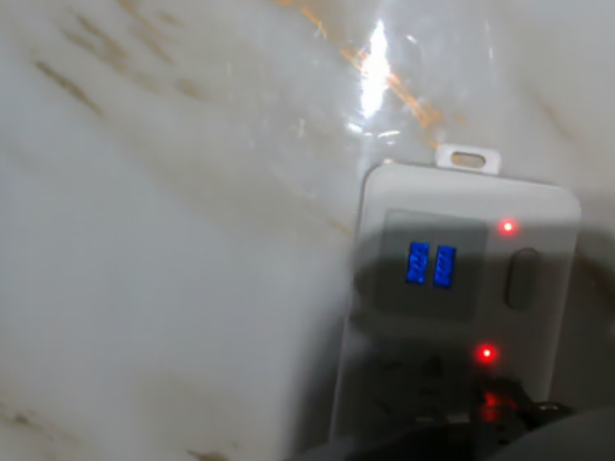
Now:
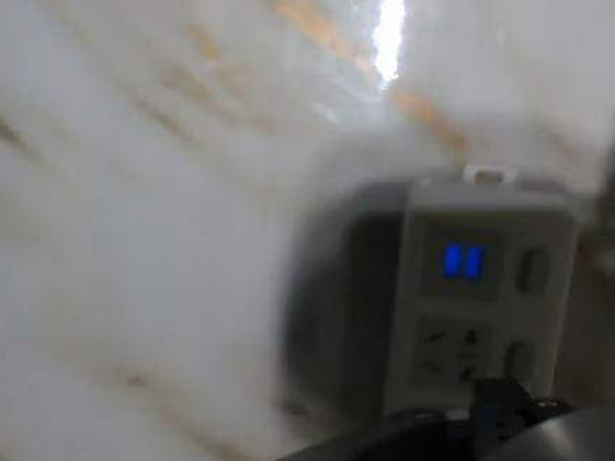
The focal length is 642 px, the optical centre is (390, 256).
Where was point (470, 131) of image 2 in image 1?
[445, 108]
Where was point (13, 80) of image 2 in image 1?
out of view
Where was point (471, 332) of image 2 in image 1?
[437, 360]
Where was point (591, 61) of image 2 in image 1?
[595, 26]
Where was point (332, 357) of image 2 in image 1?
[268, 391]
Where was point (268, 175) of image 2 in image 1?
[193, 156]
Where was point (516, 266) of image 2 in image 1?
[498, 272]
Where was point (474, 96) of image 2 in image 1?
[451, 64]
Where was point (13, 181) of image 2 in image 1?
out of view
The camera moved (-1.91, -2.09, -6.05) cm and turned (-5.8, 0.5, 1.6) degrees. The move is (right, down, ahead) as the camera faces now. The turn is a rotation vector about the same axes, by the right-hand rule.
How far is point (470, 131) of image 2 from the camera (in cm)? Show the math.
Match in image 1: (445, 108)
Lens distortion: small
Corrected for the turn = (445, 108) rotated by (5.8, -0.5, -1.6) degrees = (436, 36)
Parallax in y = 36 − 131 = -95 px
Pixels from centre = 36 − 256 = -220 px
Depth = (focal length × move down − pixels from centre × move ahead) ÷ parallax = (642 × (-2.09) − (-220) × (-6.05)) ÷ (-95) = (-1341.78 − 1331) ÷ (-95) = -2672.78 ÷ (-95) = 28.1 cm
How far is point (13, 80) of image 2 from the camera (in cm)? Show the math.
Match in image 1: out of view, so can't triangulate
Estimated depth ≈ 27.2 cm
